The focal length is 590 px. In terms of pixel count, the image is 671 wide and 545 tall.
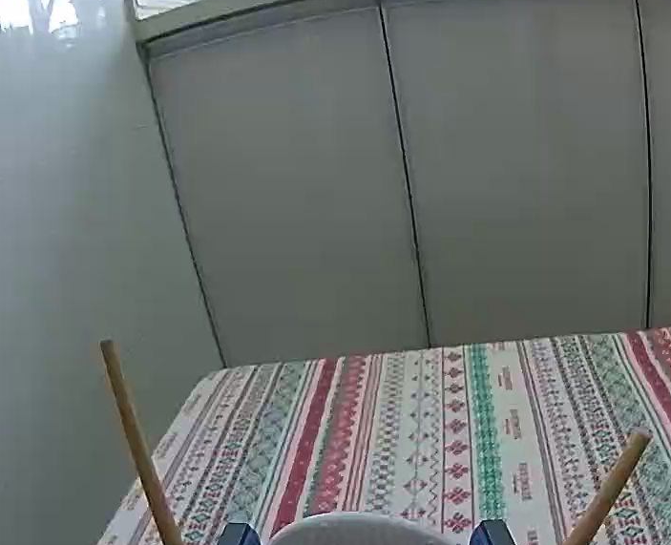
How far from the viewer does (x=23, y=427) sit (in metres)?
0.575

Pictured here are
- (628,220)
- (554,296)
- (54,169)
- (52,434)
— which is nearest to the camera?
(52,434)

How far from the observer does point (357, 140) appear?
94.1 centimetres

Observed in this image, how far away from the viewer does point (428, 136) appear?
0.917 meters

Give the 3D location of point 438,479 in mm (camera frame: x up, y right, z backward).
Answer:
(-151, 76, -410)

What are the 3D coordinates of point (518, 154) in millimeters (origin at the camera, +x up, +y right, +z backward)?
(197, 288, -902)

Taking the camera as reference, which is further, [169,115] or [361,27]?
[169,115]

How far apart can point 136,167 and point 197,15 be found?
269 mm

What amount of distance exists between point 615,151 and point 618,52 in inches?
6.54

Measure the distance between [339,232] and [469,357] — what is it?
18.59 inches

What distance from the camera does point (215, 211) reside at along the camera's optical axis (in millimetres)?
1025

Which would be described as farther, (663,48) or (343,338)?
(343,338)

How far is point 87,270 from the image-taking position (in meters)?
0.744

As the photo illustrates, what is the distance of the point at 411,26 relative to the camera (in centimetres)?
86.2

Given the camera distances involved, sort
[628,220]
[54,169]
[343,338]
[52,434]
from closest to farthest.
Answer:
[52,434] → [54,169] → [628,220] → [343,338]

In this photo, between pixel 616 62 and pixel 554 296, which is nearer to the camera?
pixel 616 62

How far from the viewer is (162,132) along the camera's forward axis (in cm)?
98.5

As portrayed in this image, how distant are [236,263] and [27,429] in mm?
536

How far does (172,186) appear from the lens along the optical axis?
101.7cm

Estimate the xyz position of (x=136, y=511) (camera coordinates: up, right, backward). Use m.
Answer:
(-0.187, -0.164, -0.429)

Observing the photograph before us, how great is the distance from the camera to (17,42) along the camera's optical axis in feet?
2.044

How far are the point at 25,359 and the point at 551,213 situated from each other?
0.798 meters

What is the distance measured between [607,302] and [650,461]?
0.638 metres
